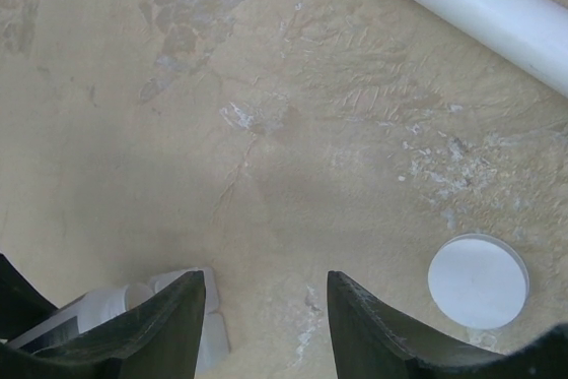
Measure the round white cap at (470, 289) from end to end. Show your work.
Actual size ≈ 4.0 cm
Edge pixels: (446, 314), (511, 249)
Size in the image = √((511 - 446)² + (314 - 249)²) = 92 px
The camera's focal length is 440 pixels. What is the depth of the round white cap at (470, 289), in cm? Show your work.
Distance from the camera = focal length · actual size / size in the image = 440 · 4.0 / 92 = 19.1 cm
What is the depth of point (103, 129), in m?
0.330
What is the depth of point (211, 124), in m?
0.276
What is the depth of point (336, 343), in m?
0.117
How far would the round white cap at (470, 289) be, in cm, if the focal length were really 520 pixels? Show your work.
Distance from the camera = focal length · actual size / size in the image = 520 · 4.0 / 92 = 22.6 cm
